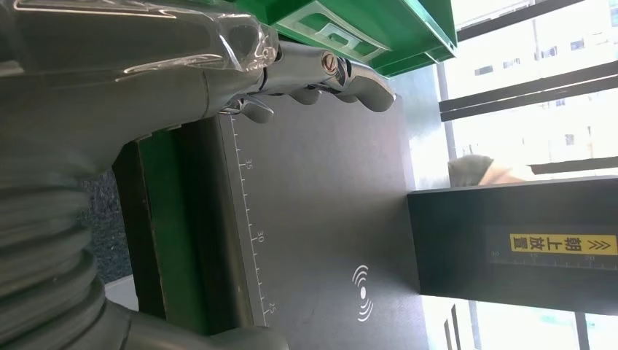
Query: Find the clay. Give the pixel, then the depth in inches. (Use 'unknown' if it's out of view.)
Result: unknown
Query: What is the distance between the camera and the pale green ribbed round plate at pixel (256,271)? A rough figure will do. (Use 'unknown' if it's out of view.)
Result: unknown
